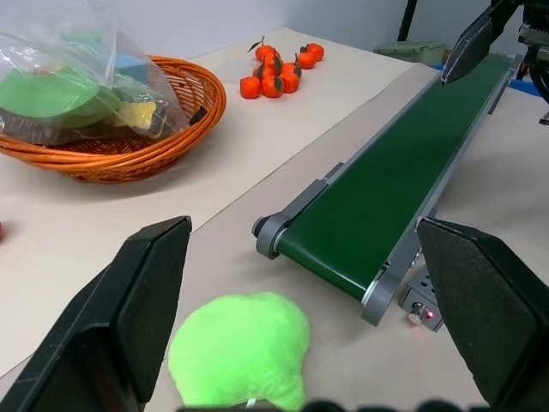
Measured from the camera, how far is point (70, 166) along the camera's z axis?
322mm

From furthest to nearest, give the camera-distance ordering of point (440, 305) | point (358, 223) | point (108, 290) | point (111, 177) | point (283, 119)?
point (283, 119) > point (111, 177) > point (358, 223) > point (440, 305) > point (108, 290)

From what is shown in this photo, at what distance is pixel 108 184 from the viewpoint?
389mm

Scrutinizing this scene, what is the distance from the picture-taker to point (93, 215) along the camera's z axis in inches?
13.82

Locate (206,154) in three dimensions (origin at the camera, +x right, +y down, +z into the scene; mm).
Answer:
(-89, -68, 444)

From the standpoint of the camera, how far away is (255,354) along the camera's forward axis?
21.4cm

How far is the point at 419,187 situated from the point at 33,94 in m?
0.353

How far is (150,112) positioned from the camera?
35.0 centimetres

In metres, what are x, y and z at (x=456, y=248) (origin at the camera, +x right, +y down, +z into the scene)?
(0.045, 0.010, 0.083)

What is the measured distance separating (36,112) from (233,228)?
0.669 ft

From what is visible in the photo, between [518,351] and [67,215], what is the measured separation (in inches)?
15.27

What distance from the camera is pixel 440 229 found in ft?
0.298

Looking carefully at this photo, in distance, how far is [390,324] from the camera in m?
0.281

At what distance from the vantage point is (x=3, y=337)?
0.253 meters

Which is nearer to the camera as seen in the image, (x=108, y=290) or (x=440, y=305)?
(x=108, y=290)

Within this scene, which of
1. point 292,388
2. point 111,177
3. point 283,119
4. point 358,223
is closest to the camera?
point 292,388

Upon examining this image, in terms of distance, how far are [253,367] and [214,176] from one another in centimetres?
25.0

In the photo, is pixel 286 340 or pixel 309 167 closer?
pixel 286 340

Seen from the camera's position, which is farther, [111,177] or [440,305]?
[111,177]

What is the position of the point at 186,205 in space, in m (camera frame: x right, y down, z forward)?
(-0.096, -0.002, 0.370)

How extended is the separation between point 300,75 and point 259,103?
0.127m

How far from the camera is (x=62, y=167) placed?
12.59 inches
